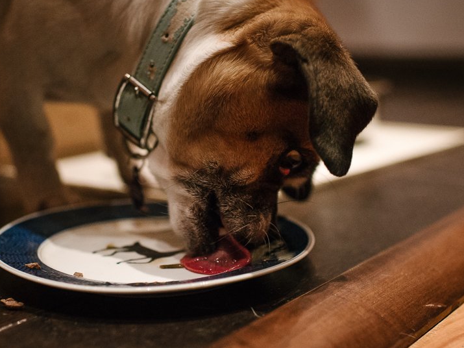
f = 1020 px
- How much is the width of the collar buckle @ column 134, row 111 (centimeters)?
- 2.6 cm
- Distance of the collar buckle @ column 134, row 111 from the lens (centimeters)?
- 65.6 cm
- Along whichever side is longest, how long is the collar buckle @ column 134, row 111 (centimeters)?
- 4.8 cm
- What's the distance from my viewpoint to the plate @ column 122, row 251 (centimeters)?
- 66.3 cm
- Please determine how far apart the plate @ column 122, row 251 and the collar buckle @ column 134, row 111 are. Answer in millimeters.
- 91 mm
